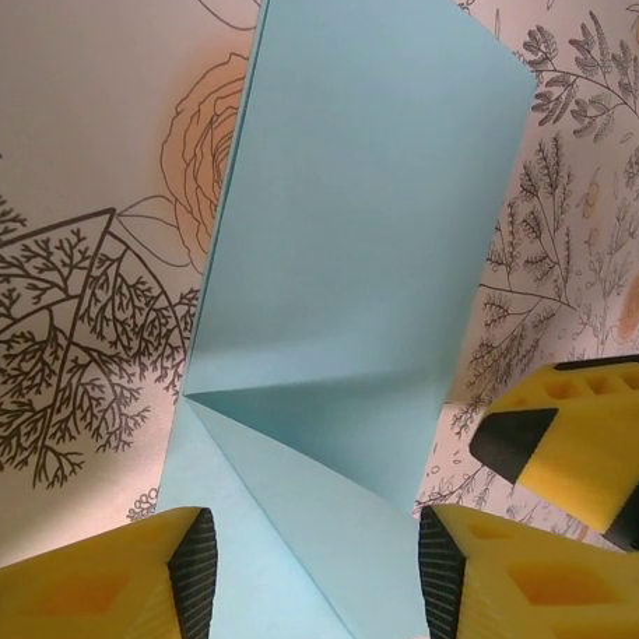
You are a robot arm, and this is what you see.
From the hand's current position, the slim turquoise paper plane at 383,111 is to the right.
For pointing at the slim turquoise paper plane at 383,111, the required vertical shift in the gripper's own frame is up.
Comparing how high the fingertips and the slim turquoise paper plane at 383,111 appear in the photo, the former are lower.
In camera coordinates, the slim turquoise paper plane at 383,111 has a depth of 12.0 cm.
